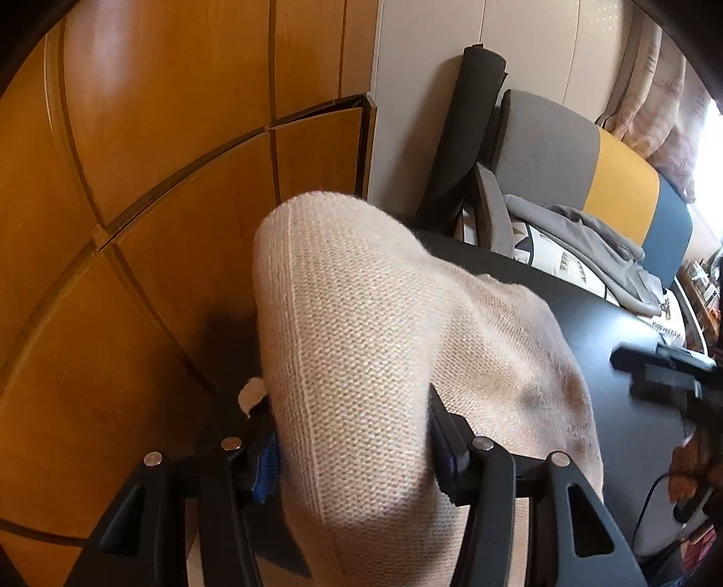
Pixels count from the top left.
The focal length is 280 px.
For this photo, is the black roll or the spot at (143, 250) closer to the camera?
the spot at (143, 250)
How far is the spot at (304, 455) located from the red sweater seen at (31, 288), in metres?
I can't answer that: there isn't a red sweater in the photo.
